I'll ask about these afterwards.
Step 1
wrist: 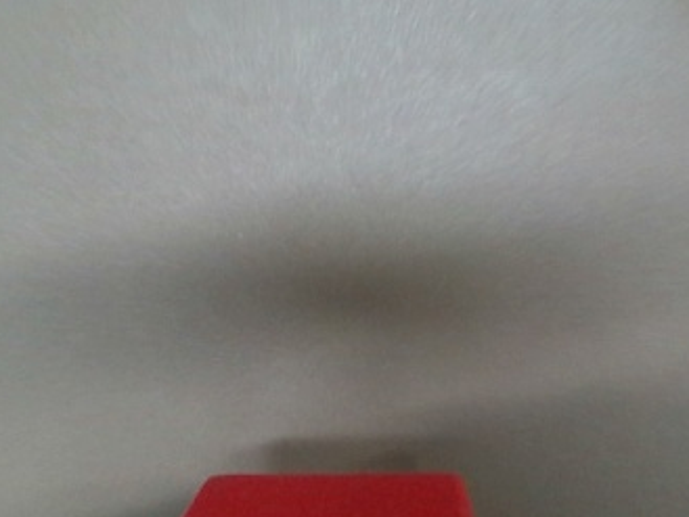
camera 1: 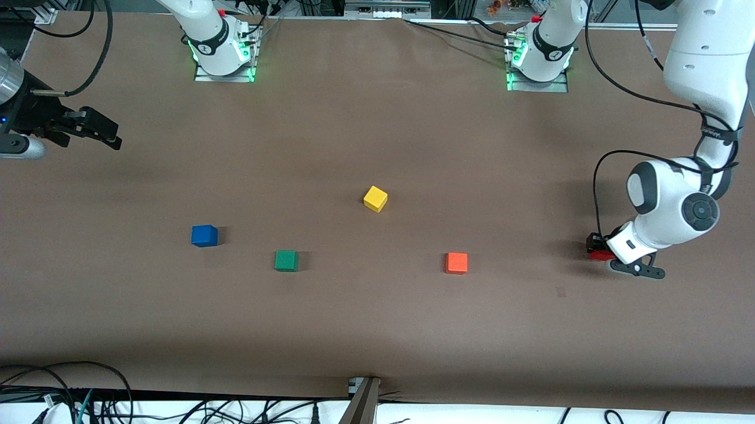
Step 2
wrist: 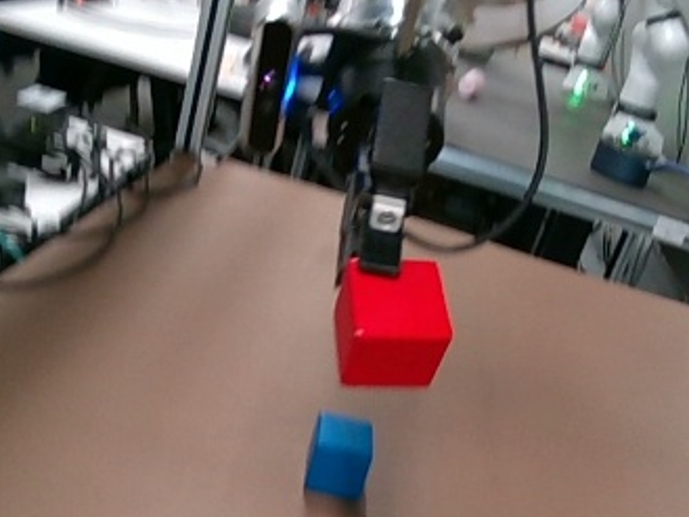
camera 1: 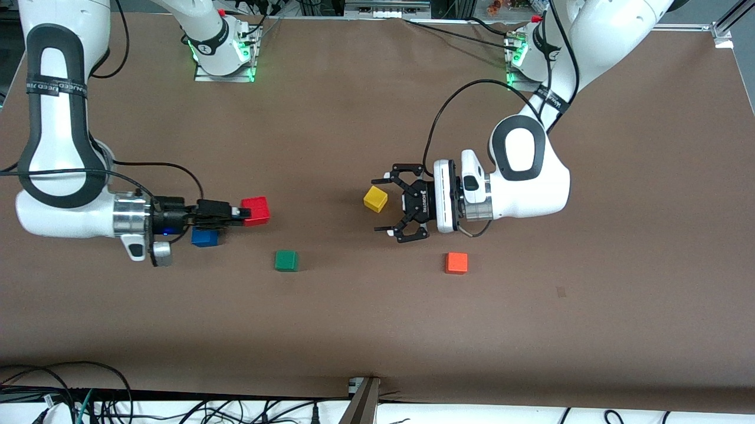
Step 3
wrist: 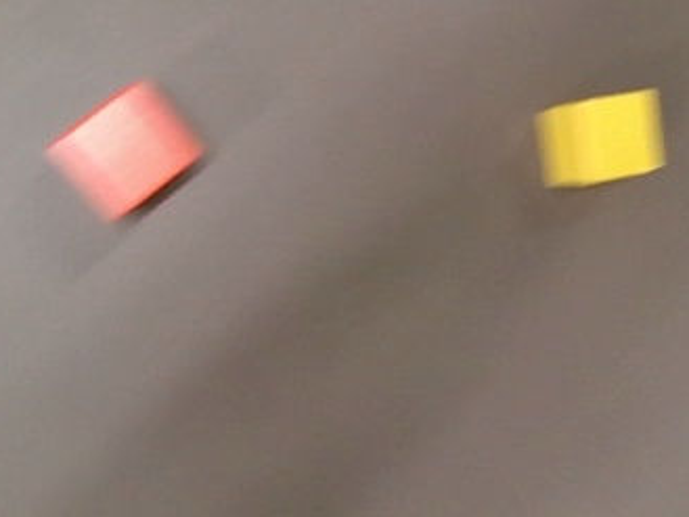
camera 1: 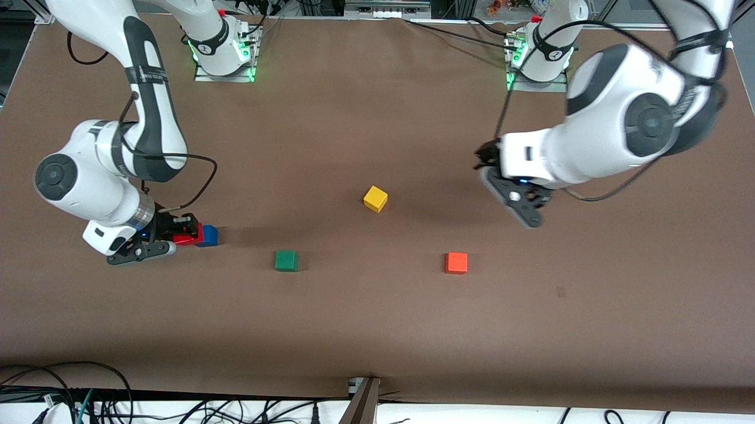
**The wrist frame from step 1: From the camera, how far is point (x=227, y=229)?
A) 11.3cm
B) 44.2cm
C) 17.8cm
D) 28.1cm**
C)

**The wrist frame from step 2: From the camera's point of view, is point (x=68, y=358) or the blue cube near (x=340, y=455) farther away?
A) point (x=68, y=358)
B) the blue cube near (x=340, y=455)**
A)

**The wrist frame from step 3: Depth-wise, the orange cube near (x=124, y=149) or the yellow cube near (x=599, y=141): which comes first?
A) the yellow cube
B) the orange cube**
B)

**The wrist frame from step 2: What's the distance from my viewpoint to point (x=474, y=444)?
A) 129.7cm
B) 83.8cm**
B)

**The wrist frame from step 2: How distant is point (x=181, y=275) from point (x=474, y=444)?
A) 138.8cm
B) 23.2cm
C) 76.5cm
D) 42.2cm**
D)

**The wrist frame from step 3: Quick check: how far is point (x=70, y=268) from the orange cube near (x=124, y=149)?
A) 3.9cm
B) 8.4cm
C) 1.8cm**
B)

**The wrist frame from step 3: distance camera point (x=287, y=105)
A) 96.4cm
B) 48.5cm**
B)

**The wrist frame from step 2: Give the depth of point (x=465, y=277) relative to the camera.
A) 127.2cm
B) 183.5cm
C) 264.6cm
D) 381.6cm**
A)

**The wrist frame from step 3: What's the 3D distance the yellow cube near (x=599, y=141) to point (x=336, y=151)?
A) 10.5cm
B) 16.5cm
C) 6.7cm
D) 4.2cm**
B)

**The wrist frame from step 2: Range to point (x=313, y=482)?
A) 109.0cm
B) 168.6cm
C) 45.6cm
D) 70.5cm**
D)

